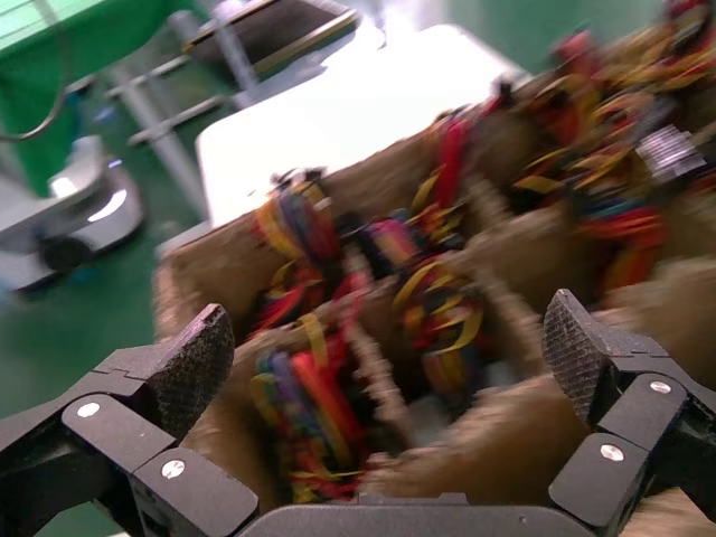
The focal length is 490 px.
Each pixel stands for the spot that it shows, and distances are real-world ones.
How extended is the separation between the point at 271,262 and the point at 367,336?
9.5 centimetres

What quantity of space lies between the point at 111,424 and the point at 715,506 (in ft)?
0.375

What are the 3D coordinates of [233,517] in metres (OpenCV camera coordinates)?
(-0.018, 0.035, 0.068)

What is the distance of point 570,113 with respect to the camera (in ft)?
1.030

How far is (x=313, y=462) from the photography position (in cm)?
29.1

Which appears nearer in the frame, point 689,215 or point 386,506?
point 386,506

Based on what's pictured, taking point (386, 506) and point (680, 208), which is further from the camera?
point (680, 208)

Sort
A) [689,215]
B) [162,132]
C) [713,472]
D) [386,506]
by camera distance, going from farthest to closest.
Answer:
[162,132]
[689,215]
[713,472]
[386,506]

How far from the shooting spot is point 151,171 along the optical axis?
2.139 m

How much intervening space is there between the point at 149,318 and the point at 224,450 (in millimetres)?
1420

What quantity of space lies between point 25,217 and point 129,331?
55.5cm

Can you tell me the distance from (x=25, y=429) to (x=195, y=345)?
1.66 inches

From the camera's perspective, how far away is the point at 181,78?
2.680 metres

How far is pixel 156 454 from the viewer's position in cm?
8.0

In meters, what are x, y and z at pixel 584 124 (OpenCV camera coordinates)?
(0.142, -0.090, 0.307)

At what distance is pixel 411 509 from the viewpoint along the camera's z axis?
2.52 inches

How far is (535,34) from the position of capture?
204.1 cm

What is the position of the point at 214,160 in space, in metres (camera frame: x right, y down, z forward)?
(-0.269, -0.202, 0.910)

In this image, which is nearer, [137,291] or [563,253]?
[563,253]

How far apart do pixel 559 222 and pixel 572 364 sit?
20.0cm

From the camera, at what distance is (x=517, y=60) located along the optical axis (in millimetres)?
1957

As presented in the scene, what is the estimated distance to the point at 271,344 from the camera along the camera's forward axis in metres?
0.286

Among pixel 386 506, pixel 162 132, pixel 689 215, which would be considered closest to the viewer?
pixel 386 506
